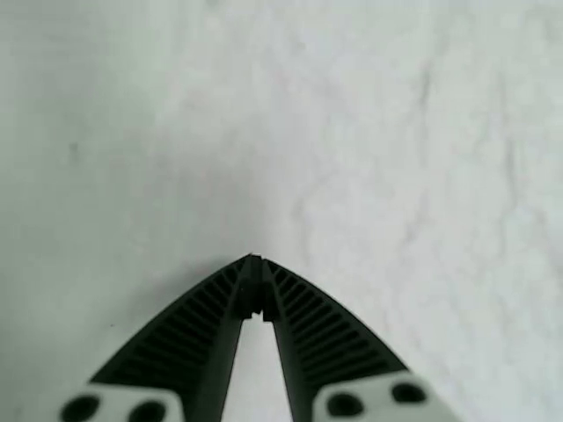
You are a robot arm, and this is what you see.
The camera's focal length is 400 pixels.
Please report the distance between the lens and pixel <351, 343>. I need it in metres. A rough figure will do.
approx. 0.09 metres

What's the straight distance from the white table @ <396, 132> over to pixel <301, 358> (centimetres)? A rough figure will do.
approx. 8 centimetres

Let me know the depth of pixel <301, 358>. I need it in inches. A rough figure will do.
approx. 3 inches

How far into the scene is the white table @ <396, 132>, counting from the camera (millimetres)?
approx. 130 millimetres

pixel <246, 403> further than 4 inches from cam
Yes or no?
yes

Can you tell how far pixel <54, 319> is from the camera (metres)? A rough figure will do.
approx. 0.14 metres

